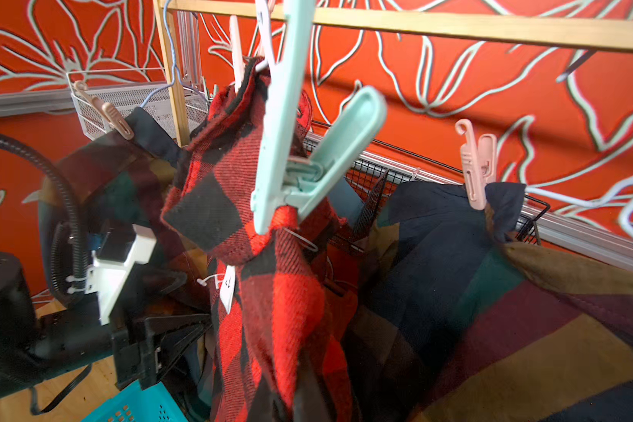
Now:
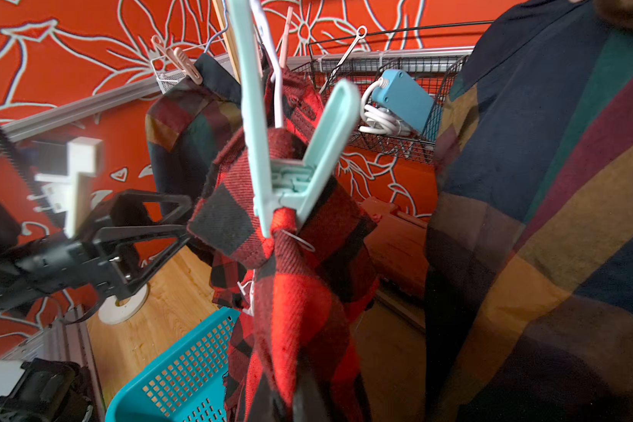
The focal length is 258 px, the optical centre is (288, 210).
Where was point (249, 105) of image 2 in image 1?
moved
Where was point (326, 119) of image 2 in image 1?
moved
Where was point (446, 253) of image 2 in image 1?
[361, 358]
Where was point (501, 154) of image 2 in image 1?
[412, 294]
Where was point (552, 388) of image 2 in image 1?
out of view
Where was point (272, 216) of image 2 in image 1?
moved
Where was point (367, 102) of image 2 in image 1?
hidden
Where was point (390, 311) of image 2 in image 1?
hidden
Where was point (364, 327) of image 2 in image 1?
hidden
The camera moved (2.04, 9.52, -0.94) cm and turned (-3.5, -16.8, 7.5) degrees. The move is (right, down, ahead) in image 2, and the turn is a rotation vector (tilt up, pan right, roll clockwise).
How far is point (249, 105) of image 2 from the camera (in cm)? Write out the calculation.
In image 1: it moved, so can't triangulate
Estimated depth ~ 7.0 cm
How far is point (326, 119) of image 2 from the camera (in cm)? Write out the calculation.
In image 1: it moved, so can't triangulate
Estimated depth ~ 7.7 cm
